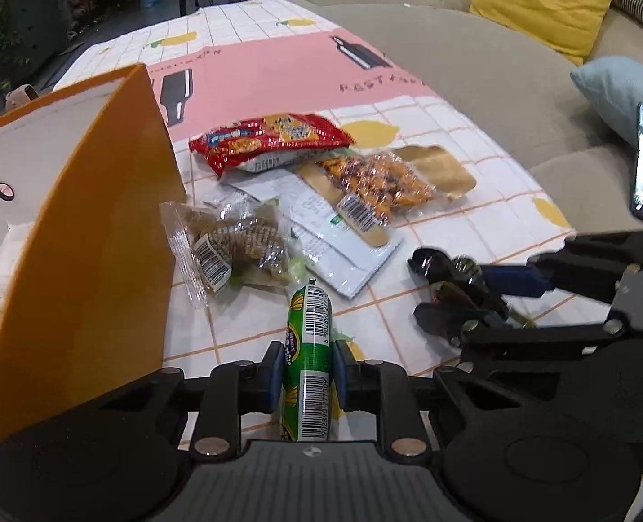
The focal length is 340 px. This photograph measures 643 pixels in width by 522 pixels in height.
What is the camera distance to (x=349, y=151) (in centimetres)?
28.0

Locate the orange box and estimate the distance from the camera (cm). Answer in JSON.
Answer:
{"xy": [85, 221], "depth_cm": 10.5}

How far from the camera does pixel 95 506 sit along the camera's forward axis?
35mm

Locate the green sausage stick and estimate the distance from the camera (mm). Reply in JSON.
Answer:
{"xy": [308, 355], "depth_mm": 139}

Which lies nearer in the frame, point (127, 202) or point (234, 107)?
point (127, 202)

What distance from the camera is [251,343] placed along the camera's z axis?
0.179 metres

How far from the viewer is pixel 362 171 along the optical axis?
8.96 inches

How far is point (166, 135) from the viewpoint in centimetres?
19.9

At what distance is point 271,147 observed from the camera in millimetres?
227

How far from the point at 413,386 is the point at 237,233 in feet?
0.408

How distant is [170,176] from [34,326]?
157 millimetres

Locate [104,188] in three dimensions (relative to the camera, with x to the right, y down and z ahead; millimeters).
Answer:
(-93, -32, 120)

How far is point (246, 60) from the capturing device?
412 millimetres

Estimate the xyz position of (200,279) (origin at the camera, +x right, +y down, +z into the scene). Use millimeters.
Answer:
(-66, 10, 175)

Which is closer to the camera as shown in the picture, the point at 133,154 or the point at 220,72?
the point at 133,154

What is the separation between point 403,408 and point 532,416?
32mm

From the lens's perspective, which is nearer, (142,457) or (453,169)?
(142,457)

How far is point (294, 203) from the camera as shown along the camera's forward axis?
0.227m

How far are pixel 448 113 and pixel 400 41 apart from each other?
274 mm
